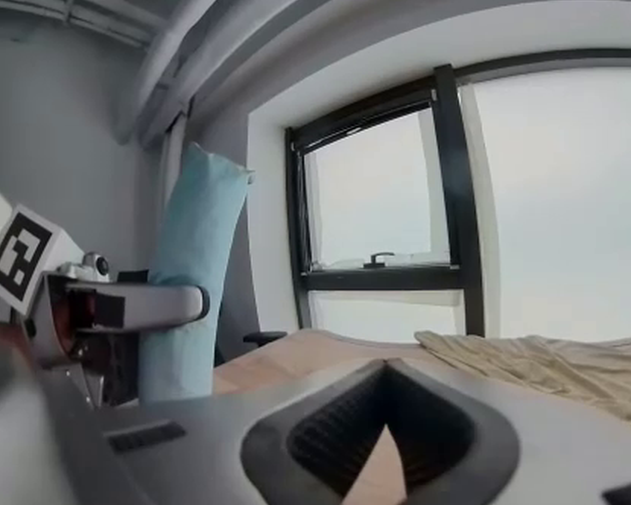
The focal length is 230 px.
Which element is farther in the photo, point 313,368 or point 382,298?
point 382,298

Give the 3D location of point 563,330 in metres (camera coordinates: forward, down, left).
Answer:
(0.540, 0.336, -0.939)

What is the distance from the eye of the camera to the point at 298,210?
4.336 ft

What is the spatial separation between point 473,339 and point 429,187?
0.67 m

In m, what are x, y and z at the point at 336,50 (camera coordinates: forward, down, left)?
(0.770, -0.831, -0.036)

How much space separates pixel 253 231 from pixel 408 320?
862 mm

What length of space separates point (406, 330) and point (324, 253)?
2.032 ft

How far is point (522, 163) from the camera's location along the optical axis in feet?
2.04

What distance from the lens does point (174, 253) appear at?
17.8 cm

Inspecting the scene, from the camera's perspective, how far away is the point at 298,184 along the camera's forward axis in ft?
4.34

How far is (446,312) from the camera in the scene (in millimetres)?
864

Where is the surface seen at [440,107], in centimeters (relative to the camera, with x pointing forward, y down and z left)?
(75.8, -61.9, -48.8)

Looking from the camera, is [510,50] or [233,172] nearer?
[233,172]

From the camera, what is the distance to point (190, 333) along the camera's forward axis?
162mm

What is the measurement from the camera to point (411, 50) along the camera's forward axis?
661 millimetres

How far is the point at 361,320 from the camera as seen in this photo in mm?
1165

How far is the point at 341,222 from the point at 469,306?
2.516ft

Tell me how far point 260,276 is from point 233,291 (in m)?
0.22

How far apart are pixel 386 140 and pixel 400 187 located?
9.99 inches

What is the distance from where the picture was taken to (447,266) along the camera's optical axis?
817mm

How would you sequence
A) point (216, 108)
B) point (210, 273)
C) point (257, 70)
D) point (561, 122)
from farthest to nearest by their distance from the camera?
point (216, 108) → point (257, 70) → point (561, 122) → point (210, 273)

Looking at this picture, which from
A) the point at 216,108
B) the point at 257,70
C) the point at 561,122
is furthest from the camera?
the point at 216,108

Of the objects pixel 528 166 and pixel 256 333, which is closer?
pixel 528 166
